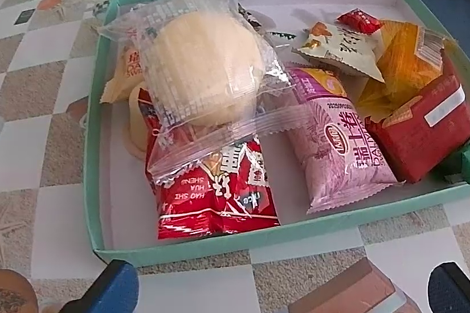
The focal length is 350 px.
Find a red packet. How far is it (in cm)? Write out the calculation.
Position in the image: (216, 197)
Endpoints: (201, 159), (219, 233)
Size in the image = √((219 − 201)² + (233 − 159)²) = 76 px
Real size ≈ 3.6 cm
Depth = focal length × real size / size in the image = 350 × 3.6 / 76 = 16.6 cm
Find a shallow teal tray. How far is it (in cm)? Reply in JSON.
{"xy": [216, 250], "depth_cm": 17.6}
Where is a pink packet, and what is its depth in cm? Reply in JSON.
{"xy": [339, 147], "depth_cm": 18.6}
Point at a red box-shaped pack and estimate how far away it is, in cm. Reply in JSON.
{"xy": [425, 123], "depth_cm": 19.8}
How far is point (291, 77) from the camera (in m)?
0.209
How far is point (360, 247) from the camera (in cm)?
19.8
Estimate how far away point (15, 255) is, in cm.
16.4
